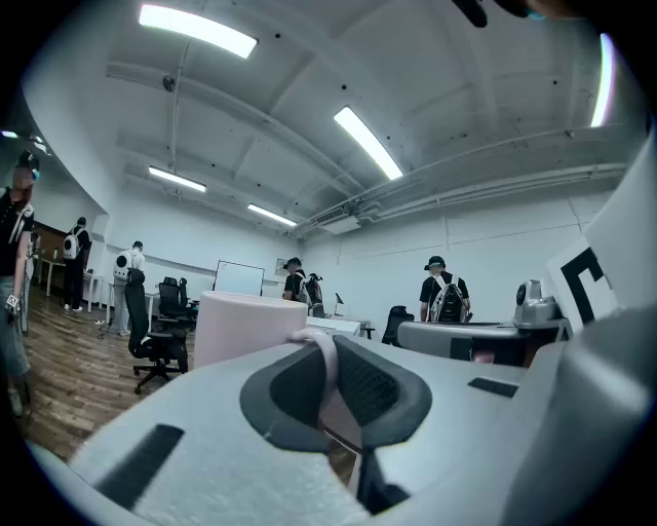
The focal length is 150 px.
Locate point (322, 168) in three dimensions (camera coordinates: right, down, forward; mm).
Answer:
(-121, -1732, 2661)

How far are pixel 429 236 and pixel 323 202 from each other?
2578mm

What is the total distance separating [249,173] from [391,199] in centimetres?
305.4

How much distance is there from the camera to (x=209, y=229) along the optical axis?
347.8 cm

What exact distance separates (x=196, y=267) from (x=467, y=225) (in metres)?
5.911

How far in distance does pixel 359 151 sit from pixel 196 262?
173.57 inches

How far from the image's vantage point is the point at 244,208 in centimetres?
381.0

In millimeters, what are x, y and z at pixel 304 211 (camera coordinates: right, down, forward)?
(-687, -1384, 4135)

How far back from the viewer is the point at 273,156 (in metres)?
2.452

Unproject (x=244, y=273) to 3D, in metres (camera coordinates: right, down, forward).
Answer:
(-2.152, 0.322, 3.666)

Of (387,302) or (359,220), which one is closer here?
(387,302)

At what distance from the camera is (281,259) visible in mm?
4902

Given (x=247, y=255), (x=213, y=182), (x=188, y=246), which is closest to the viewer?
(x=213, y=182)

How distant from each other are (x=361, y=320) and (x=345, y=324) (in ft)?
8.071

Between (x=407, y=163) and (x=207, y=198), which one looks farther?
(x=207, y=198)

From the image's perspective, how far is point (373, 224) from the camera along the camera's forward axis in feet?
11.924

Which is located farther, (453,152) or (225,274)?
(225,274)

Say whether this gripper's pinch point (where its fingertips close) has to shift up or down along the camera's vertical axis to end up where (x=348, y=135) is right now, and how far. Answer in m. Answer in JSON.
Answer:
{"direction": "up", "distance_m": 2.049}

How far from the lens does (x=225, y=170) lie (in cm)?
265.6

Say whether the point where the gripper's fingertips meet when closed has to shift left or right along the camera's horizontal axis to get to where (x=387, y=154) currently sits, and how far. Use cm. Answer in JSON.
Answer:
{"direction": "right", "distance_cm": 69.3}

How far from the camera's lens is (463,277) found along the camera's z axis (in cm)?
209.9

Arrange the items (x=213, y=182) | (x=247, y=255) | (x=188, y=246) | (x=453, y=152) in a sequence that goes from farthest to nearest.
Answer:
(x=247, y=255)
(x=188, y=246)
(x=213, y=182)
(x=453, y=152)

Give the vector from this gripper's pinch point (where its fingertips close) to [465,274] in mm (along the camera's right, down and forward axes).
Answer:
(2251, 173, 1975)

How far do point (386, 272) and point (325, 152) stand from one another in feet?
8.581

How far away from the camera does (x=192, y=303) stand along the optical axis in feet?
9.630

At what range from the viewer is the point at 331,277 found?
13.897ft

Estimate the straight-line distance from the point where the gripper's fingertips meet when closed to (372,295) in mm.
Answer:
3360
